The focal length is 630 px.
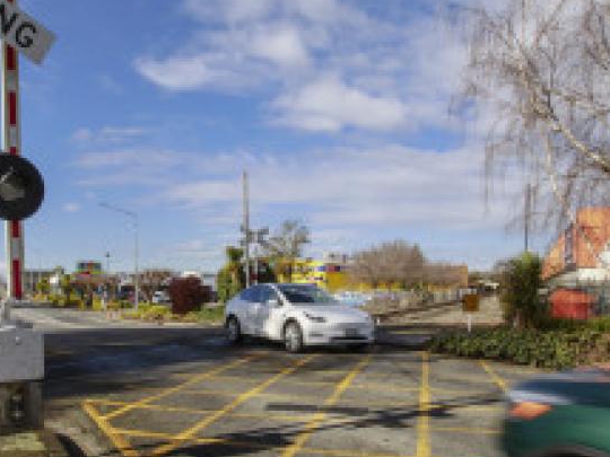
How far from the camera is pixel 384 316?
28.1m

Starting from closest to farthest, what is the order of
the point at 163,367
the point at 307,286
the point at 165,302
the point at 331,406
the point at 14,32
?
1. the point at 14,32
2. the point at 331,406
3. the point at 163,367
4. the point at 307,286
5. the point at 165,302

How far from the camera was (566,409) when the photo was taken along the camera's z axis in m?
3.24

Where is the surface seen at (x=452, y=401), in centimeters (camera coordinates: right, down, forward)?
(175, 207, 756)

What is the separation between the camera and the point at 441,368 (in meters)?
10.2

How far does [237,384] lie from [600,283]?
10.3 meters

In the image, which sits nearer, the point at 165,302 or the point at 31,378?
the point at 31,378

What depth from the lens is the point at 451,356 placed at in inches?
465

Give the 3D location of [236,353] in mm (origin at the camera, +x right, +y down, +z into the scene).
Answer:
(-1370, 2496, 12332)

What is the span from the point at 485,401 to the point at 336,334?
446 cm

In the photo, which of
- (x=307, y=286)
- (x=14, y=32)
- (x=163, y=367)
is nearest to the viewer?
(x=14, y=32)

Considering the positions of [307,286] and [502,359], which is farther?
[307,286]

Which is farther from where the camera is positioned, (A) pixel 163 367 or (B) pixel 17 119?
(A) pixel 163 367

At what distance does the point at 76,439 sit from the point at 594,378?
14.4 feet

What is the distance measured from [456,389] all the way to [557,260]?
6.44 m

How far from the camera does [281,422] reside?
6378mm

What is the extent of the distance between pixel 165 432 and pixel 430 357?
270 inches

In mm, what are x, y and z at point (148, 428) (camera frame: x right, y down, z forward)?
(-1559, 1989, 6101)

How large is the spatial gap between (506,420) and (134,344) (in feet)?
40.6

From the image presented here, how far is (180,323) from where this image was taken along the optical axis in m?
30.0

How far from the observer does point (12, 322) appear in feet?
15.2

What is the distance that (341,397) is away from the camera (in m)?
7.66

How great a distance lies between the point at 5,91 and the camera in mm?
4768
